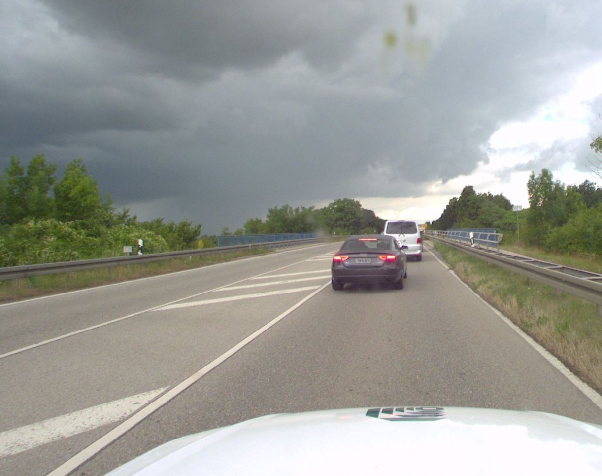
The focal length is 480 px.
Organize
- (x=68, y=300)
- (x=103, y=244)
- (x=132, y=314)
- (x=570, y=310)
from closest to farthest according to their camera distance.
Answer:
(x=570, y=310) → (x=132, y=314) → (x=68, y=300) → (x=103, y=244)

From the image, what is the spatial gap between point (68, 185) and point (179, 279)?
995 centimetres

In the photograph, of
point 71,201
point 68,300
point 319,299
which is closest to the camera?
point 319,299

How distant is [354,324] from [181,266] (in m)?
15.0

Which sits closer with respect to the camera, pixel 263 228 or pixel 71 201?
pixel 71 201

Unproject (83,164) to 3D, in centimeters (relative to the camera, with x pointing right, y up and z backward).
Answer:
(-1049, 369, -2690)

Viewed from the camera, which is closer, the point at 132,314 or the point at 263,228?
the point at 132,314

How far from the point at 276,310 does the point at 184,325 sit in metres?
1.76

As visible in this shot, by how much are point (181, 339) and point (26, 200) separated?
20.0 metres

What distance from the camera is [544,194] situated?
25486 millimetres

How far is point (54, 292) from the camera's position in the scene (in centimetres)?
1414

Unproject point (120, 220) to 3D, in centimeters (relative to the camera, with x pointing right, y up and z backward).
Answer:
(-898, 92, -2764)

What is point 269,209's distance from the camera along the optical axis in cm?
6247

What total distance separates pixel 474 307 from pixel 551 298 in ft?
4.57

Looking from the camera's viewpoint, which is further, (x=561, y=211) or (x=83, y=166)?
(x=83, y=166)

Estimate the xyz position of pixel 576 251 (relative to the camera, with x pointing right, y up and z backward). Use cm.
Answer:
(1316, -68, -2063)

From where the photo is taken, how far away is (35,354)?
6.95 metres

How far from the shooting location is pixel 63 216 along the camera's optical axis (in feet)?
80.1

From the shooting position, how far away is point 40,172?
23.7 metres

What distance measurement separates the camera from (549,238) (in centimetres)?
2551

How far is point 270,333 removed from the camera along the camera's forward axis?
7408 millimetres

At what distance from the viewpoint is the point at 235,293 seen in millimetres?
12430

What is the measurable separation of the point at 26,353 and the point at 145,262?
13.1m
